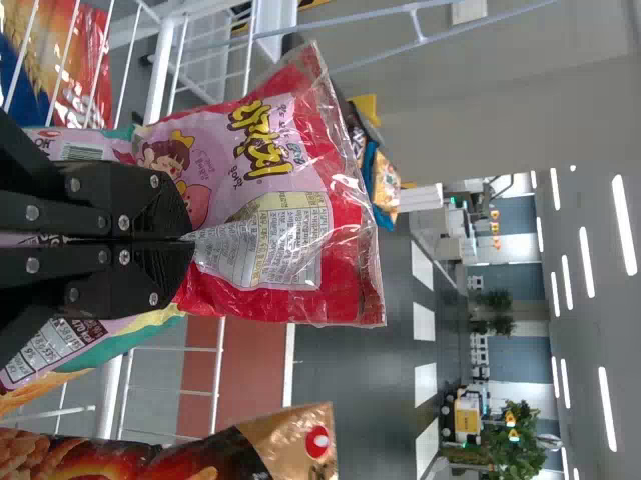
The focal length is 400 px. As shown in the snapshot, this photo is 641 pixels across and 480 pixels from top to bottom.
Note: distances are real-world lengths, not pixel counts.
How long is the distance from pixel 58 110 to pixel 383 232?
4535mm

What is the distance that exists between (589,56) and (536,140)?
0.441 metres

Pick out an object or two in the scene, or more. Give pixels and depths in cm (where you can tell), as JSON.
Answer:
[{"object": "pink bag", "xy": [347, 251]}, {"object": "floor", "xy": [386, 370], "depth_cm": 428.0}]

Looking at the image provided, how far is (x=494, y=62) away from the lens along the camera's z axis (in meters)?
1.346

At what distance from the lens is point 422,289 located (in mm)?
6427

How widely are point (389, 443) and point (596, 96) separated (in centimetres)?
386.6

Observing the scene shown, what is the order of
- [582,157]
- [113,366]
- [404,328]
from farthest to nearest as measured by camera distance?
[404,328] → [582,157] → [113,366]

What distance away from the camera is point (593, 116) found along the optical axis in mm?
1468

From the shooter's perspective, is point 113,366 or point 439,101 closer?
point 113,366

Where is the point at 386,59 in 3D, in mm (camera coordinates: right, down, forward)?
(231, -676, 1485)

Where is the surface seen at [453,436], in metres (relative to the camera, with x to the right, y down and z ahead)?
(2.227, 3.469, 6.804)

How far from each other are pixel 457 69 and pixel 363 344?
281.6 centimetres

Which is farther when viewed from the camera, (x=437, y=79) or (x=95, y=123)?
(x=437, y=79)

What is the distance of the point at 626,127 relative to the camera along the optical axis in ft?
5.036

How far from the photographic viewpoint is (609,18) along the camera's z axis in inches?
48.46

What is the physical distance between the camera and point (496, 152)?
1738mm

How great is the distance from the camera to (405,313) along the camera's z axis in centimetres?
526.5

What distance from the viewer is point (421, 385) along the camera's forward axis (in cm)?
567.6
